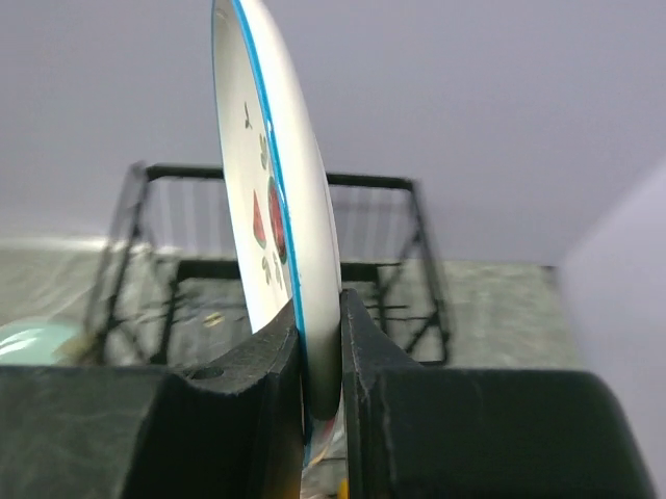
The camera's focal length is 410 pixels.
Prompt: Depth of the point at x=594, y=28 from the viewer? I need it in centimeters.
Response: 37.9 cm from the camera.

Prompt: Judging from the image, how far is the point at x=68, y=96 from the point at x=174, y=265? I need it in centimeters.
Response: Straight line: 27.4 cm.

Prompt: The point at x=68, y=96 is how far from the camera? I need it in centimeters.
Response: Roughly 42.3 cm from the viewpoint.

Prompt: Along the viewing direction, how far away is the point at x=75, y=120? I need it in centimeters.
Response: I'd say 44.7 cm.

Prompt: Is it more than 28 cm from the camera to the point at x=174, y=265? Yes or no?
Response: Yes

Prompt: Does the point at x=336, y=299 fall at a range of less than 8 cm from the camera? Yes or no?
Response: No

